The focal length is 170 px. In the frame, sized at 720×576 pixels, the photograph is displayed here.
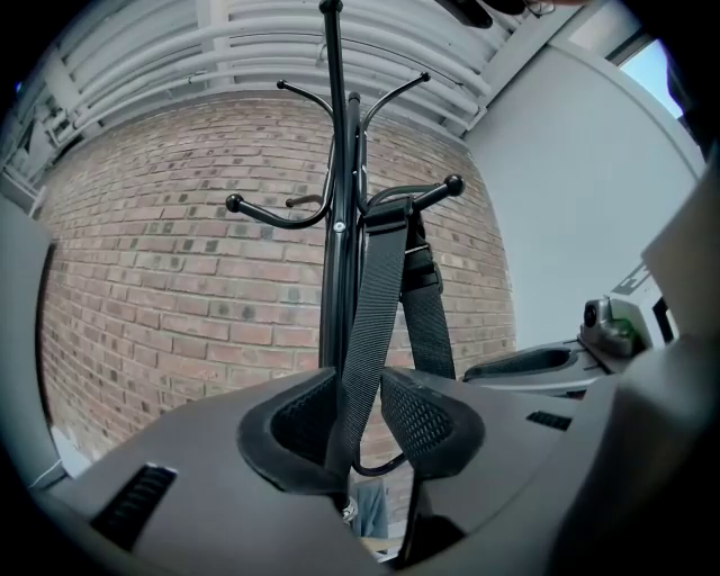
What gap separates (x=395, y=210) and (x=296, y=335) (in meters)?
0.395

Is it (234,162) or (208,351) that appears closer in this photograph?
(208,351)

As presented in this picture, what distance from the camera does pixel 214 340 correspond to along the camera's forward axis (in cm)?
35.7

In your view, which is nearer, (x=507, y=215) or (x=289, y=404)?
(x=289, y=404)

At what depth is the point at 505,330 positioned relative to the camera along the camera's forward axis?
0.660 metres

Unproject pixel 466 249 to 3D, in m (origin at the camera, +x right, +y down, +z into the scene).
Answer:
(0.475, -0.167, 0.669)

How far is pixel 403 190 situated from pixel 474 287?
59.0cm

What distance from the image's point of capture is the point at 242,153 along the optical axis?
1.553 feet

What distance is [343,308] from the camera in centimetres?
15.2

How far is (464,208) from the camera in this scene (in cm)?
73.3

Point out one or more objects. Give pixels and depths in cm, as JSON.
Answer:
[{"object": "hook", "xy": [433, 191], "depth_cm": 13.7}]

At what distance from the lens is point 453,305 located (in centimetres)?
58.6

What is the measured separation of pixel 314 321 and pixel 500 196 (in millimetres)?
1245

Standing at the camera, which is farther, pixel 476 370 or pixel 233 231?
pixel 233 231

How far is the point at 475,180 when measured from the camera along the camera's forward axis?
0.854 meters

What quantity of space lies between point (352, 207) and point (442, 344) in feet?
0.524

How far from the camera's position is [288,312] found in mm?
428

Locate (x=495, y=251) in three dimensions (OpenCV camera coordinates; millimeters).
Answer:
(721, -188, 745)
